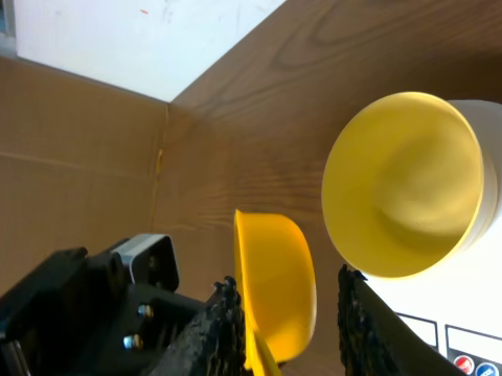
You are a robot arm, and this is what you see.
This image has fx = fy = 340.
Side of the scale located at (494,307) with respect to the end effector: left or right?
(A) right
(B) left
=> A
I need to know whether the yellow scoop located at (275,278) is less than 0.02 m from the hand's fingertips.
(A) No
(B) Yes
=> A
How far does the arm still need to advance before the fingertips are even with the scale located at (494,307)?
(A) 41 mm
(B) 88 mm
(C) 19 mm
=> B
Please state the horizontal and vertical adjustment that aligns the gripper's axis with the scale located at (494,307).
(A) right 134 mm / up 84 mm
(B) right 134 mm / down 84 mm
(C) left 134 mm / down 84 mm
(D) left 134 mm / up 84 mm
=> B
